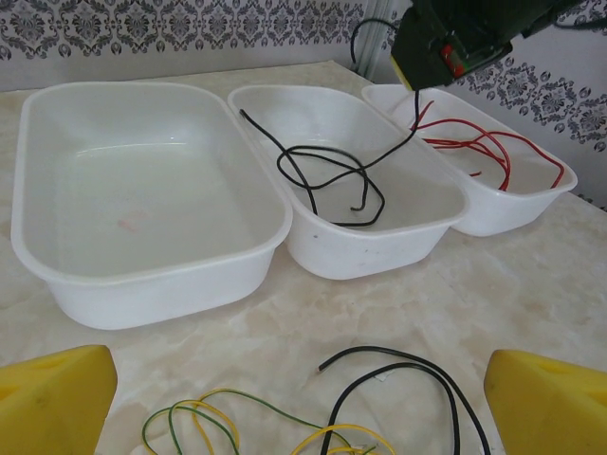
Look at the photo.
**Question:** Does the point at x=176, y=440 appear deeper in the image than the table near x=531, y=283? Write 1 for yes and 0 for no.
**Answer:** 0

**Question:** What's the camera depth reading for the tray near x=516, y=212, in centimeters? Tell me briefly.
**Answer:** The camera is 35.5 cm from the tray near x=516, y=212.

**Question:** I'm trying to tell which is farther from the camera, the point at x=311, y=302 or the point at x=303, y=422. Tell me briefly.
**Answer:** The more distant is the point at x=311, y=302.

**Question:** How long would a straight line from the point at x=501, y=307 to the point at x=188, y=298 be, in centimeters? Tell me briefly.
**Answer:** They're about 25.7 cm apart.

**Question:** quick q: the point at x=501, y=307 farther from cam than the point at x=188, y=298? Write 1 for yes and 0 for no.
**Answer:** 1

